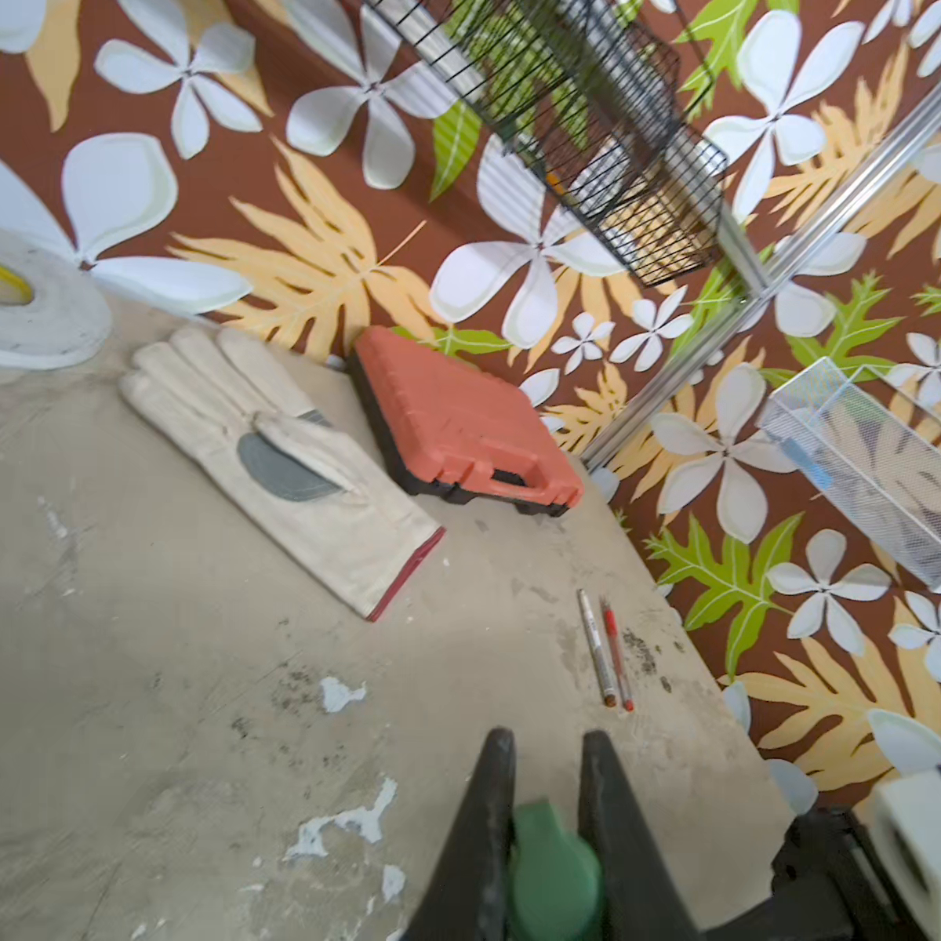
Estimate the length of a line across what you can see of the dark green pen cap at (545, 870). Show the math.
Real size ≈ 1.1 cm
Opposite edges: (510, 870), (601, 870)
Apparent size = 601 − 510 = 91 px
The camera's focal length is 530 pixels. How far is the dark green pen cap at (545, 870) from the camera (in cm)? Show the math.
Depth = focal length × real size / apparent size = 530 × 1.1 / 91 = 6.4 cm
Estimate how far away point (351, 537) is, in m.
0.392
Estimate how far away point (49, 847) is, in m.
0.198
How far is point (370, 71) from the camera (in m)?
0.415
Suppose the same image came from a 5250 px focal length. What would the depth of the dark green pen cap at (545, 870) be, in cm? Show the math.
Depth = focal length × real size / apparent size = 5250 × 1.1 / 91 = 63.5 cm
